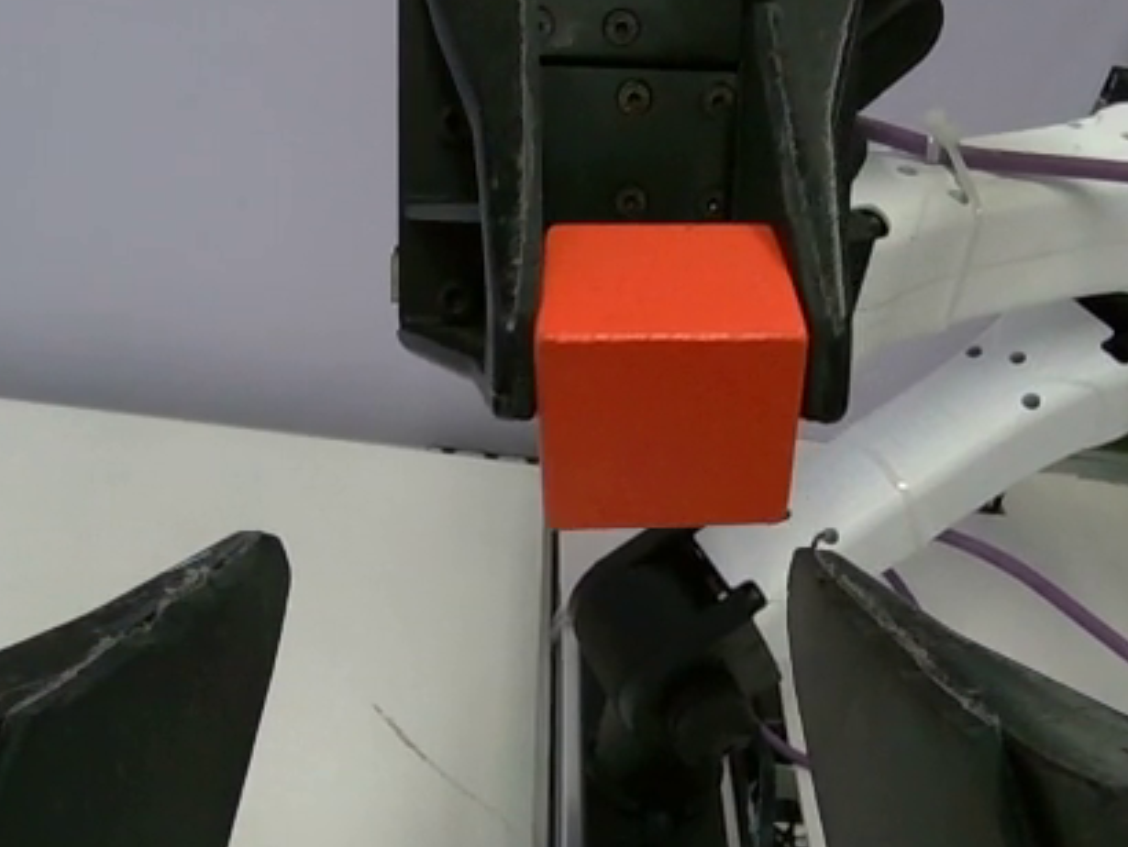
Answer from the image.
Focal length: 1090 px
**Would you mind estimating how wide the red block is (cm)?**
3.0

